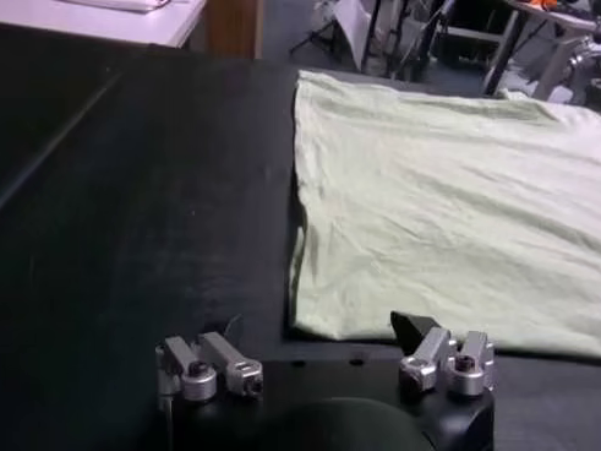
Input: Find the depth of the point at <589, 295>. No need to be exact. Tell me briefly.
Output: In this image, the depth of the point at <589, 295> is roughly 12 inches.
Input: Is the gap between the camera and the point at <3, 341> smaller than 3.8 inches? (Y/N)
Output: N
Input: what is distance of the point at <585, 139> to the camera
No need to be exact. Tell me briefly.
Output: The z-distance from the camera to the point at <585, 139> is 22 inches.
